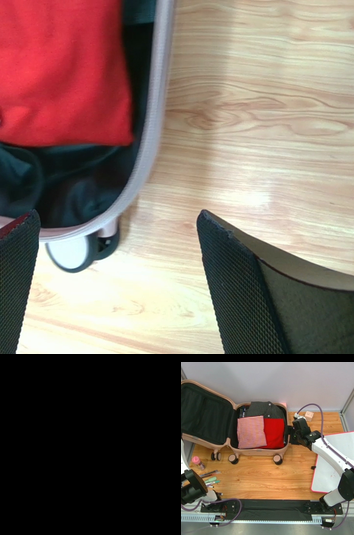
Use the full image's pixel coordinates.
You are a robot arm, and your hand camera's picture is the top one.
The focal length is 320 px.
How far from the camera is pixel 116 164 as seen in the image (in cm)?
26.7

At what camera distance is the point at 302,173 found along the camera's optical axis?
0.293m

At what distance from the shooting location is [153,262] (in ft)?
1.039

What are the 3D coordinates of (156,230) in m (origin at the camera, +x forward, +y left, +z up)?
(0.311, 0.021, -0.052)

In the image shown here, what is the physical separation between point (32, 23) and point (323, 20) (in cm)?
22.4

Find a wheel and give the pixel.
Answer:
(72, 251)

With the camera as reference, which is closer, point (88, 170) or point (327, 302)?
point (327, 302)

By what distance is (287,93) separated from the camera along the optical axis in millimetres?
284

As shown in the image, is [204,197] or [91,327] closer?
[204,197]

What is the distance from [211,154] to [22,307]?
216mm

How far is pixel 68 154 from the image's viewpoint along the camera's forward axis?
285 mm

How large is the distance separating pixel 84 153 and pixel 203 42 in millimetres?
143

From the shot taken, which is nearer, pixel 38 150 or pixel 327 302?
pixel 327 302

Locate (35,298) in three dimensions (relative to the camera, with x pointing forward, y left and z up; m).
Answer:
(0.334, 0.157, -0.136)

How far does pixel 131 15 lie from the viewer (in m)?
0.219

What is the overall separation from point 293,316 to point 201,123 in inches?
9.25

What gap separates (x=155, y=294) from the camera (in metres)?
0.321

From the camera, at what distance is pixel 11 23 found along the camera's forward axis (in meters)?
0.194
